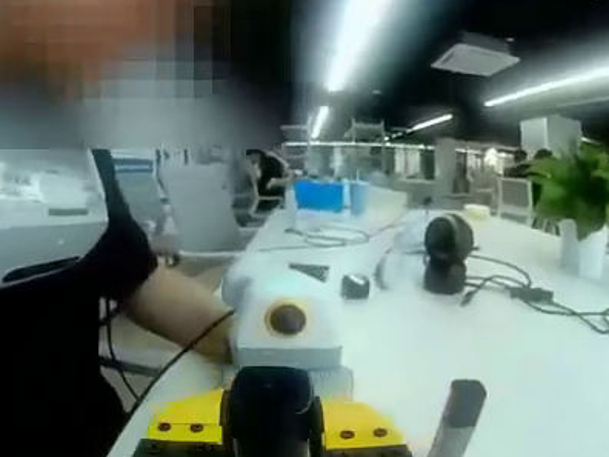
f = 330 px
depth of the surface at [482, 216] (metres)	1.42
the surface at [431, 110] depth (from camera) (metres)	5.16
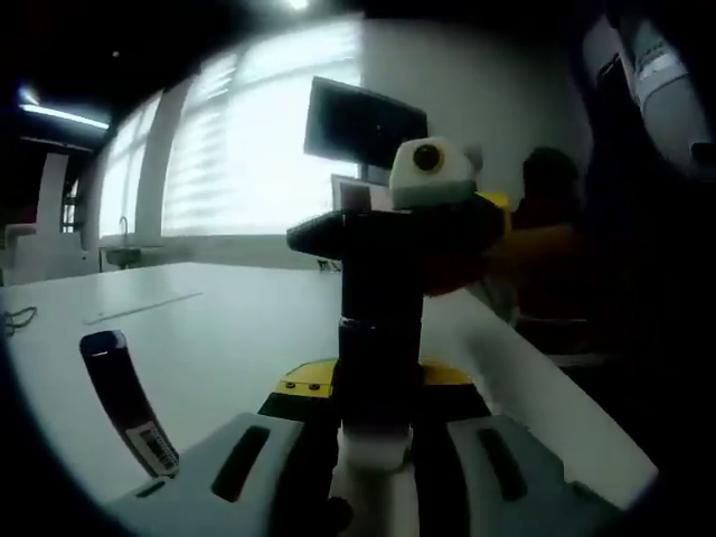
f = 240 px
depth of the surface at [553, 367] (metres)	0.16
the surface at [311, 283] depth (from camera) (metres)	0.63
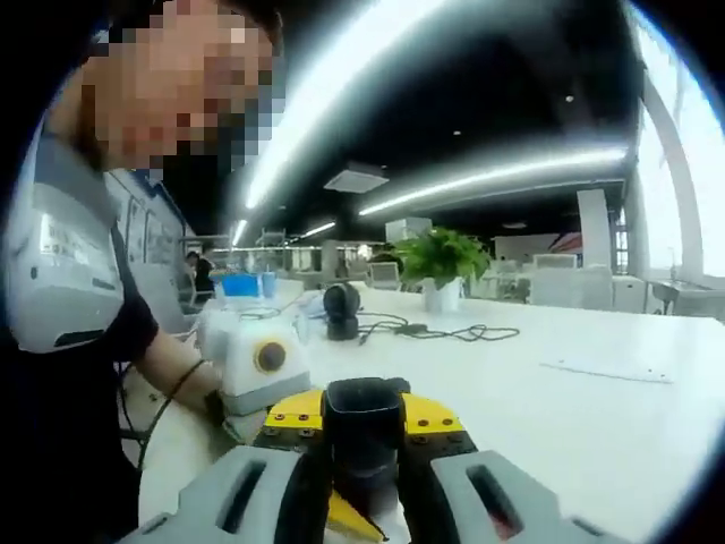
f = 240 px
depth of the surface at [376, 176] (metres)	3.72
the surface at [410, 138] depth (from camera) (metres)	2.84
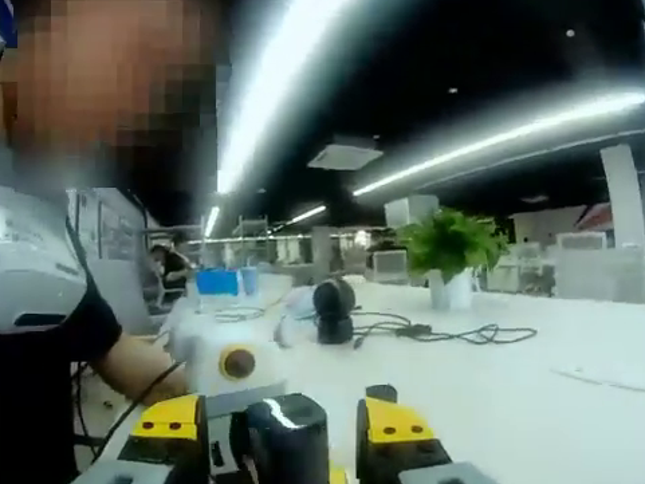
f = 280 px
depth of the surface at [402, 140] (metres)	3.84
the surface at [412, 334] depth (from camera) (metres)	0.60
